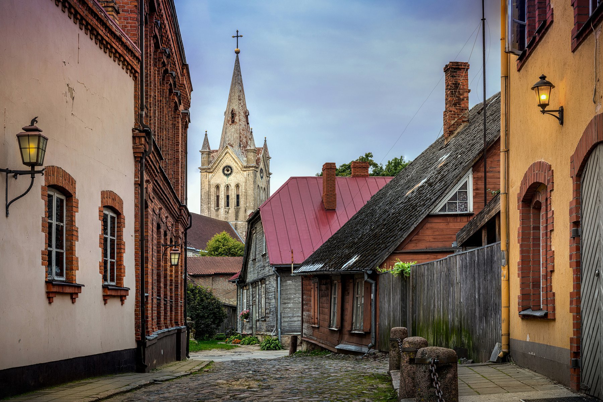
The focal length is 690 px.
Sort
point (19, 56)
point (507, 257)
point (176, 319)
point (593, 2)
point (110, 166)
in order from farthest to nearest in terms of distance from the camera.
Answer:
point (176, 319) > point (110, 166) > point (507, 257) > point (19, 56) > point (593, 2)

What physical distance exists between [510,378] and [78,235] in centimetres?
643

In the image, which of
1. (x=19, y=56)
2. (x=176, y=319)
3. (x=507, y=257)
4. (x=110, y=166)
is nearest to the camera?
(x=19, y=56)

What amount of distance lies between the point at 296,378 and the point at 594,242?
247 inches

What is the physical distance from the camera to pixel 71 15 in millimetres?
10133

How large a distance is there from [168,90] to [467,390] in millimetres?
15196

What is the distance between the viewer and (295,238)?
104 ft

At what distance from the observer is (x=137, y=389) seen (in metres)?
9.98

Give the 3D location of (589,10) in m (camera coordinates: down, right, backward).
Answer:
(-1.95, 2.95, -7.02)

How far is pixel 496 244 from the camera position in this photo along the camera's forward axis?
403 inches

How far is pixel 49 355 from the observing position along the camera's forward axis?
8984mm

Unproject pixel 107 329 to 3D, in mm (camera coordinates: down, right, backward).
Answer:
(2153, -3262, -11516)

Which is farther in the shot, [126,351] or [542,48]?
[126,351]

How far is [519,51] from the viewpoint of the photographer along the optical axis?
9578mm

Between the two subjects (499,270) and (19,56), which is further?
(499,270)

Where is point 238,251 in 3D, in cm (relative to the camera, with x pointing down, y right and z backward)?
(588, -736, -7944)

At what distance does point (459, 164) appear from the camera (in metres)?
17.8

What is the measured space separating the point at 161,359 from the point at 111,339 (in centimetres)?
500

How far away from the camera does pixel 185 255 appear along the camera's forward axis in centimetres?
2348

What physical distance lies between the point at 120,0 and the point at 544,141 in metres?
9.15

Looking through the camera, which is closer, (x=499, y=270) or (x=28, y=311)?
(x=28, y=311)

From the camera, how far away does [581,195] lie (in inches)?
285

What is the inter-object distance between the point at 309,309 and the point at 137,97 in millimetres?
15165
